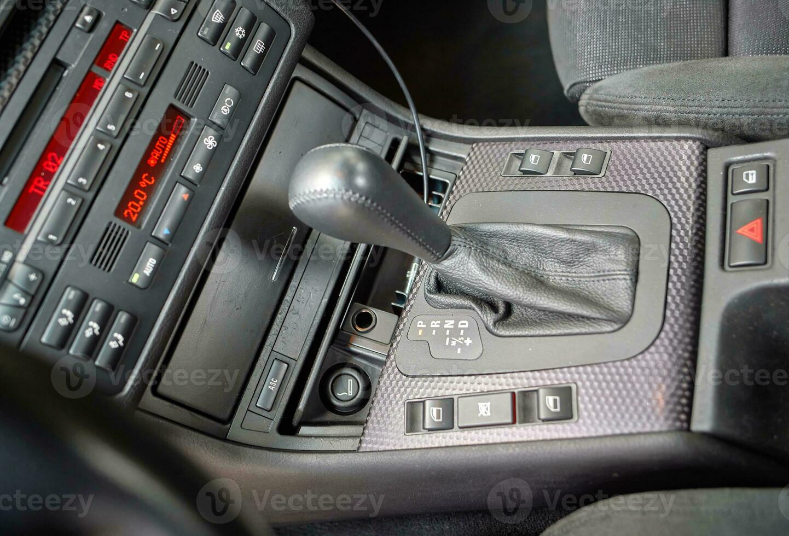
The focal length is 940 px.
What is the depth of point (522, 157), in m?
0.59
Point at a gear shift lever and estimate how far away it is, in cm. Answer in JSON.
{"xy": [474, 252], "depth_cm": 54.0}
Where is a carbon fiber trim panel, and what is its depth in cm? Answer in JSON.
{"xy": [601, 384], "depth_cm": 49.9}
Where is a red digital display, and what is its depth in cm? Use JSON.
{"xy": [54, 152], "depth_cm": 51.0}
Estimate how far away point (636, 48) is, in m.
0.65
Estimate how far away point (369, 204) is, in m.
0.48
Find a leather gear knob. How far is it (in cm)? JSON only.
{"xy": [364, 202], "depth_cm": 47.9}
